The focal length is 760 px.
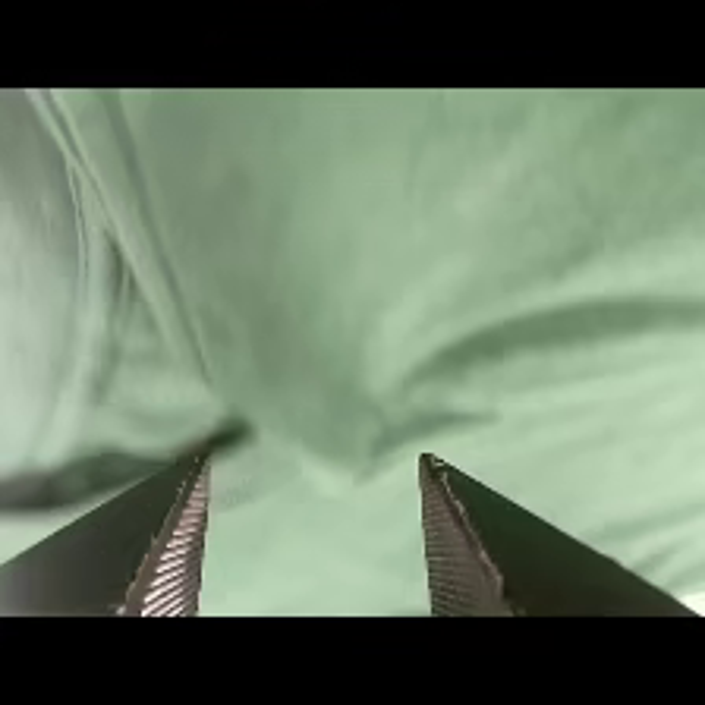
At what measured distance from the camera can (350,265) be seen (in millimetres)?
170

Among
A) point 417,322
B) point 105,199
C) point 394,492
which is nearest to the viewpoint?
point 105,199

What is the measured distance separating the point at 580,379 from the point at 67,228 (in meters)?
0.160

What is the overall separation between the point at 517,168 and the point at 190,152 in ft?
0.229

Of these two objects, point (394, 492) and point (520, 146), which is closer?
point (520, 146)

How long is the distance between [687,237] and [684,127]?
3.9 centimetres

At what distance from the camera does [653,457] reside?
0.293m

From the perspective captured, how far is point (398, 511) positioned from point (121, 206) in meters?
0.161

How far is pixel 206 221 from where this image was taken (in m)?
0.151

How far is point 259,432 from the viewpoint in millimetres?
209

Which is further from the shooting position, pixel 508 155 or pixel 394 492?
pixel 394 492

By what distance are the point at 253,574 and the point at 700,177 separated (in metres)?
0.190

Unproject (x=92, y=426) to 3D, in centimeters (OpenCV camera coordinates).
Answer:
(-5.9, 1.5, 18.8)

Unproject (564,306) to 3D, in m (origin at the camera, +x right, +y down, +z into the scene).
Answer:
(0.064, -0.016, 0.204)

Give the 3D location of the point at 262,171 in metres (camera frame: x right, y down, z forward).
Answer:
(-0.013, -0.037, 0.144)

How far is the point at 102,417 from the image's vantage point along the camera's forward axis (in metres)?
0.186

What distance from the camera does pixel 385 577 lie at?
0.304 m

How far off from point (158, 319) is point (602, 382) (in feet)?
0.475

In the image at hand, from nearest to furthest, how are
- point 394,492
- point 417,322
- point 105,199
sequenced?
point 105,199 → point 417,322 → point 394,492

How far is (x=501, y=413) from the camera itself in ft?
0.778

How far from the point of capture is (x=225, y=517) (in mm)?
237

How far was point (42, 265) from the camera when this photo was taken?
0.483 ft

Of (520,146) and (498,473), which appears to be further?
(498,473)
